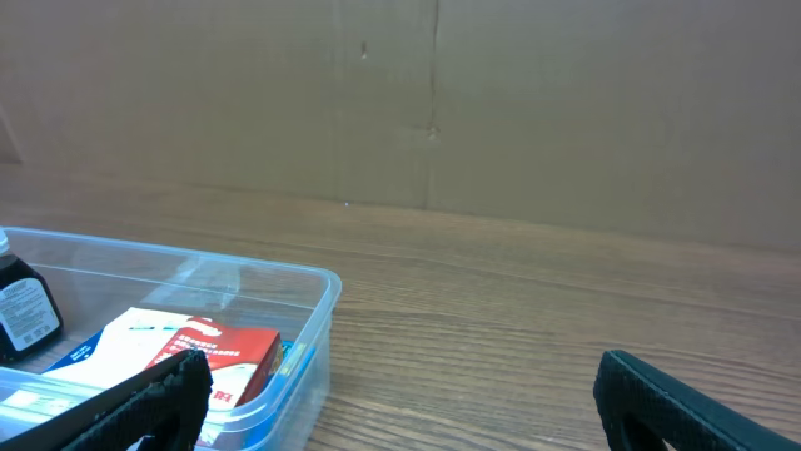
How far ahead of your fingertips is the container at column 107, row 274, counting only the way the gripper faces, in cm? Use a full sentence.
The fingertips would draw level with the container at column 107, row 274 after a forward move of 22.1 cm.
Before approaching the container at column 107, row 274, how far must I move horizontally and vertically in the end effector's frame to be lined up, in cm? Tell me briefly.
You'd move 24.9 cm to the left and 11.2 cm down.
